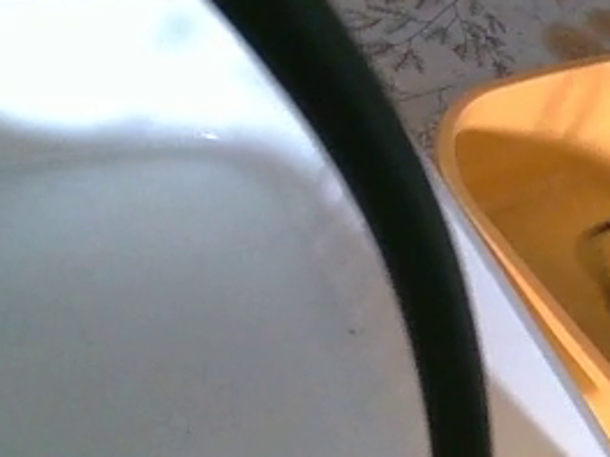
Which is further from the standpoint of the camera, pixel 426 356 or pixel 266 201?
pixel 266 201

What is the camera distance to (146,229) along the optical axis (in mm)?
315

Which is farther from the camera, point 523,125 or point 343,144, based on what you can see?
point 523,125

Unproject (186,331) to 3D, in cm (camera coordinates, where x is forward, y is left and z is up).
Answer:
(29.2, 3.6, -3.2)

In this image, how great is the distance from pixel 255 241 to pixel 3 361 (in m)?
0.089

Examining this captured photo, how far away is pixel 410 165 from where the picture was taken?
0.140 ft

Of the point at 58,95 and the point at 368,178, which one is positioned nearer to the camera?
the point at 368,178

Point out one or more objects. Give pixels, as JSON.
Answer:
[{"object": "black strand", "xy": [289, 8]}]

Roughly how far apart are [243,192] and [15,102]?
0.264ft

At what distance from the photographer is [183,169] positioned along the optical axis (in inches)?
13.22

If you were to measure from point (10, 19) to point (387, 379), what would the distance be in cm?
16.2

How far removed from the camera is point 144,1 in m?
0.306

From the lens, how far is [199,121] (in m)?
0.342

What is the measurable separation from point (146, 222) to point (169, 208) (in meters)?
0.010

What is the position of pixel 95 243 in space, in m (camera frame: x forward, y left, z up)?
(0.306, 0.066, -0.005)

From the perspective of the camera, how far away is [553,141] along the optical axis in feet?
1.163

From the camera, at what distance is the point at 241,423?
275 mm

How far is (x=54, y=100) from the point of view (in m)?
0.320
